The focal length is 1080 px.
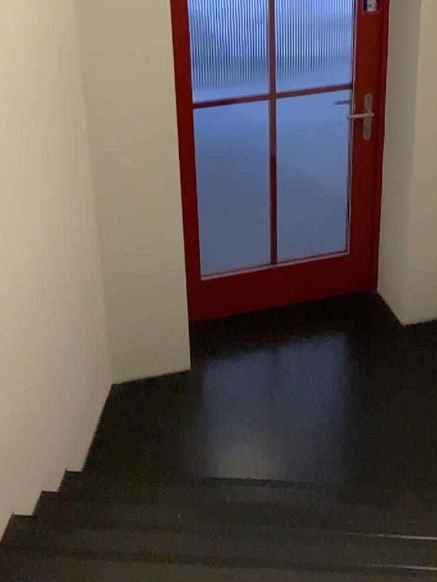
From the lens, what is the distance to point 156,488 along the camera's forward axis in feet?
12.6

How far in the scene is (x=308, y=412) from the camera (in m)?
4.64

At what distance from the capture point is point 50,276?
3.71m

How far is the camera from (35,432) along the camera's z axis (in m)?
3.68

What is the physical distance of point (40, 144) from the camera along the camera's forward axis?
139 inches

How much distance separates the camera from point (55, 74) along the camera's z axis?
3.64 meters

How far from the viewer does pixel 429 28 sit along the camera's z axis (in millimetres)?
4369
